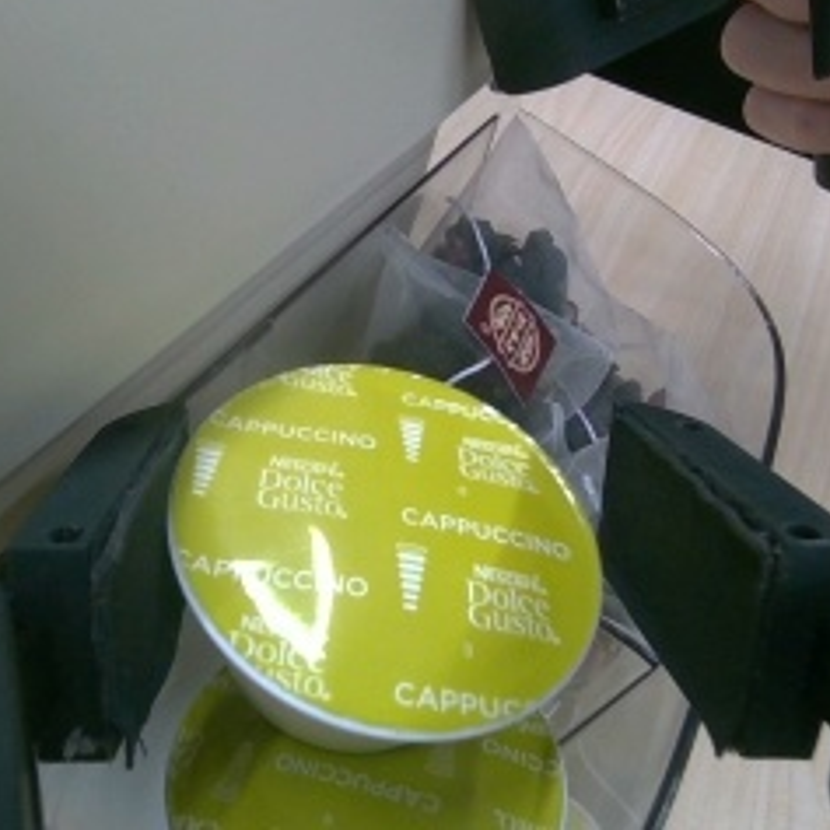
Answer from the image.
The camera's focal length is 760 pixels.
How wide does the hand have to open to take the yellow-green foil lid at <383, 555>?
a: 4.6 centimeters
b: 8.9 centimeters
a

What distance separates the yellow-green foil lid at <383, 555> from the camera?
a: 7.6 centimeters
b: 5.3 centimeters
a

